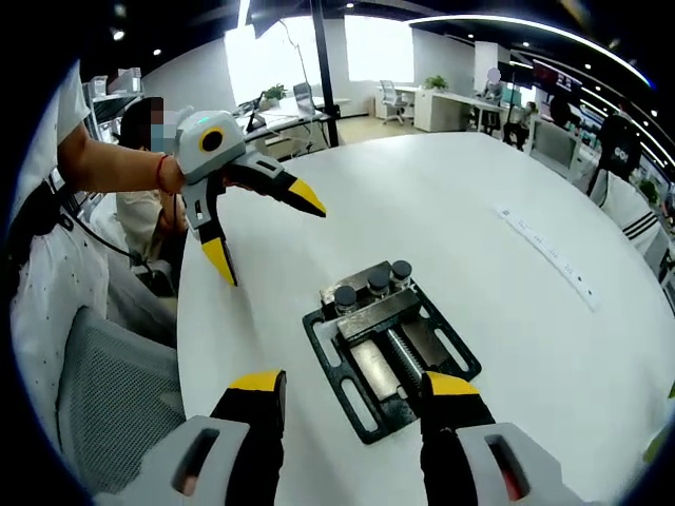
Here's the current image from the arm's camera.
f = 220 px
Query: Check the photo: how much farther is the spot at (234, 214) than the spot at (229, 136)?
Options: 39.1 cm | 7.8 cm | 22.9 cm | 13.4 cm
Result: 22.9 cm
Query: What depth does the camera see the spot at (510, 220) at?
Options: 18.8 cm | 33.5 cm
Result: 33.5 cm
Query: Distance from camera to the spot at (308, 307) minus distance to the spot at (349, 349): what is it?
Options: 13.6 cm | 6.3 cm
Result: 6.3 cm
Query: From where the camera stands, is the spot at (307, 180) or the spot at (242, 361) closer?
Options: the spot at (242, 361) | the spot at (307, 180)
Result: the spot at (242, 361)
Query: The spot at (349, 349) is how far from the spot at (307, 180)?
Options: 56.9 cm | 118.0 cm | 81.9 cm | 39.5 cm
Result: 39.5 cm
